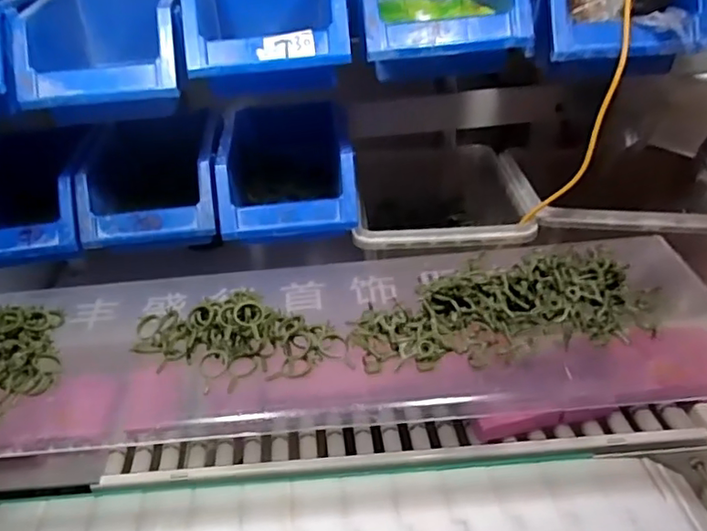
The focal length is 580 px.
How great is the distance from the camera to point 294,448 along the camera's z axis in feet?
1.549

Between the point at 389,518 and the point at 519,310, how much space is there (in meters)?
0.175

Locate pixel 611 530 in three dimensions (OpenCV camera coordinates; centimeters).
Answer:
(17.3, 18.0, 40.1)

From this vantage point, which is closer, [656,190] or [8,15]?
[8,15]

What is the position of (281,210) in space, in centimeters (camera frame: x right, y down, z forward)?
(-6.5, -4.8, 50.7)

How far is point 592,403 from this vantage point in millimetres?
479

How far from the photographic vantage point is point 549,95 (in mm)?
626

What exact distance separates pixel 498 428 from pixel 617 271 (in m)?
0.149

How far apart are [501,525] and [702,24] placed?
39.0 cm

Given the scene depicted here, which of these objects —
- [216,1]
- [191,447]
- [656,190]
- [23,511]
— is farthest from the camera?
[656,190]

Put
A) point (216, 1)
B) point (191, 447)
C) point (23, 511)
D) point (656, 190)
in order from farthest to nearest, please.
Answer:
point (656, 190)
point (216, 1)
point (191, 447)
point (23, 511)

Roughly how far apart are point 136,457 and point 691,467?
1.458 feet

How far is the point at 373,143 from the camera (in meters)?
0.658

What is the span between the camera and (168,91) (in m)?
0.427

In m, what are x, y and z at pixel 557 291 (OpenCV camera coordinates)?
(0.146, 0.019, 0.432)

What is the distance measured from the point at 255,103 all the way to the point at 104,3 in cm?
16.9

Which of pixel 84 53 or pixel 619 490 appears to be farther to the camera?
pixel 84 53

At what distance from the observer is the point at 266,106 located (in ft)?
1.990

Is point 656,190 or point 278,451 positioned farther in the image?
point 656,190

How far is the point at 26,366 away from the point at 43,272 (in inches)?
12.57

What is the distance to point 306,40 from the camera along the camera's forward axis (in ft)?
1.406

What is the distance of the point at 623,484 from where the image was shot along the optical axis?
1.407ft

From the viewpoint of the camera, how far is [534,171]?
28.02 inches
